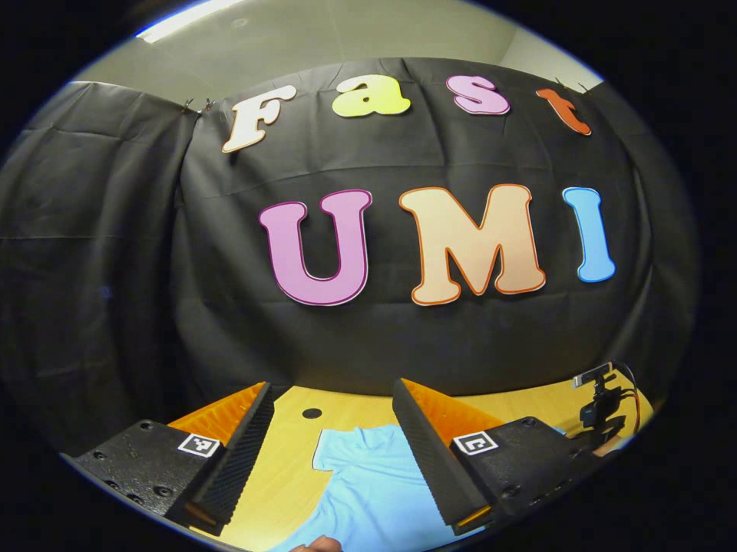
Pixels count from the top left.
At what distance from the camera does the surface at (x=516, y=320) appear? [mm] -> 510 millimeters
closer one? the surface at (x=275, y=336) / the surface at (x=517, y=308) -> The surface at (x=517, y=308)
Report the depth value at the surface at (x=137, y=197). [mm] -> 498 millimeters
